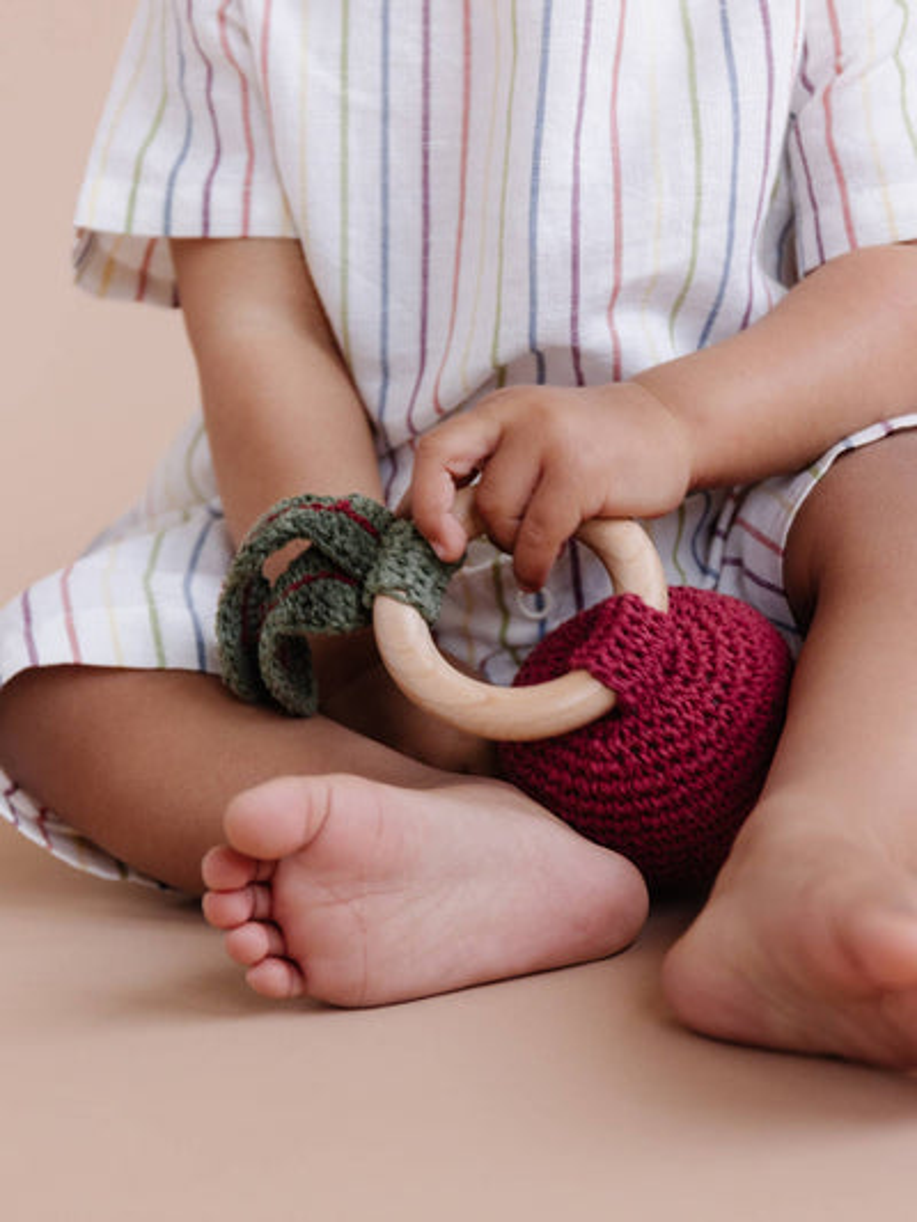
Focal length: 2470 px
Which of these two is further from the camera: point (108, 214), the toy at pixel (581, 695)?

Point (108, 214).

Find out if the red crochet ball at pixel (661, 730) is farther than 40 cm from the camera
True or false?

True.

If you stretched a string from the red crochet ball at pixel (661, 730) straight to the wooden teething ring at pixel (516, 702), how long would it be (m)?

Approx. 0.038 m.

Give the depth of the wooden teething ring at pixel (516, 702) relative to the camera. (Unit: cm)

Approx. 62.2 cm.

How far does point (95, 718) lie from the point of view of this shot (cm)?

Approx. 69.5 cm.

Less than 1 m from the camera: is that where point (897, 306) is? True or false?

True.

